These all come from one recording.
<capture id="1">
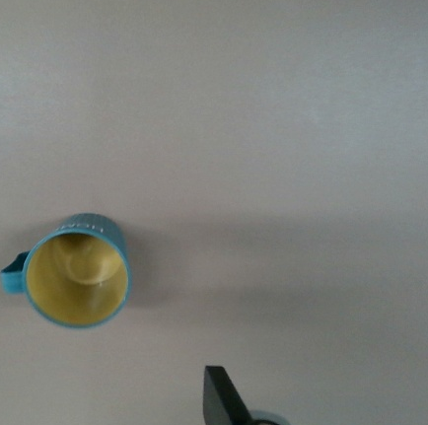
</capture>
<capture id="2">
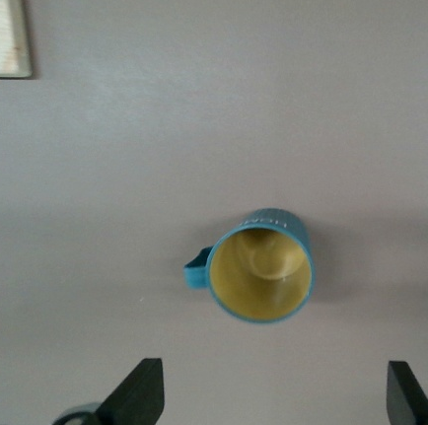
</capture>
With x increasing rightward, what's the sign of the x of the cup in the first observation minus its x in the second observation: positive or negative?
Negative.
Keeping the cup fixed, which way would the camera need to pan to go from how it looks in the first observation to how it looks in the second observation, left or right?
Left.
